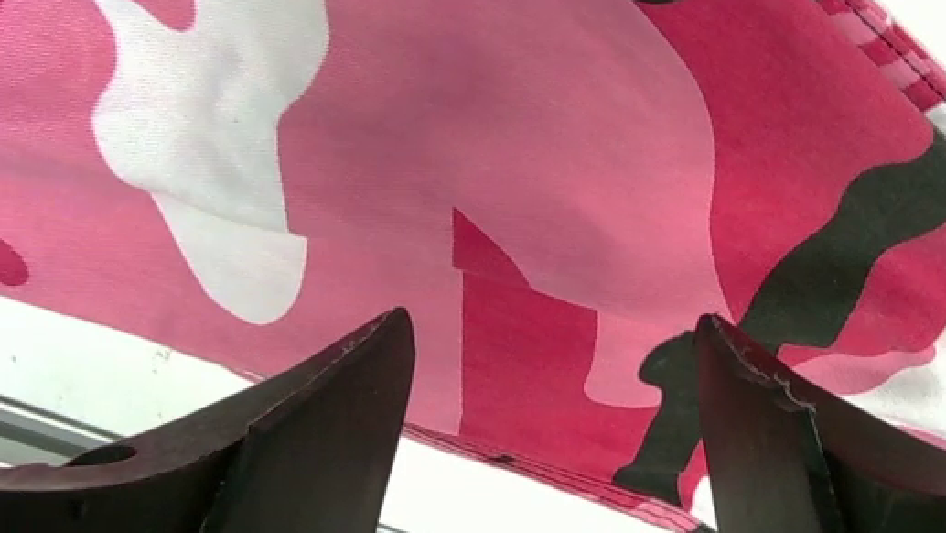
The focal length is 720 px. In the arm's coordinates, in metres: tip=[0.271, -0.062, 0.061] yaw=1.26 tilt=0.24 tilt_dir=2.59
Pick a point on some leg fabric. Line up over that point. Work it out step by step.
Leg fabric: pixel (548, 112)
Going straight down, the gripper lands at: (548, 221)
Gap right in the picture: about 0.000 m
Gap up in the picture: about 0.028 m
Picture right, in the arm's axes = (cos(yaw), sin(yaw)) = (cos(1.26), sin(1.26)) = (0.306, 0.952)
Picture up, in the arm's axes = (-sin(yaw), cos(yaw)) = (-0.952, 0.306)
Move = gap right * picture right + gap up * picture up = 0.000 * (0.306, 0.952) + 0.028 * (-0.952, 0.306) = (-0.027, 0.009) m
New position = tip + move = (0.271, -0.062) + (-0.027, 0.009) = (0.244, -0.053) m
Distance to move = sqrt((-0.027)^2 + 0.009^2) = 0.028 m
Lined up before moving (within 0.02 m)? 0.028 >= 0.02, so no
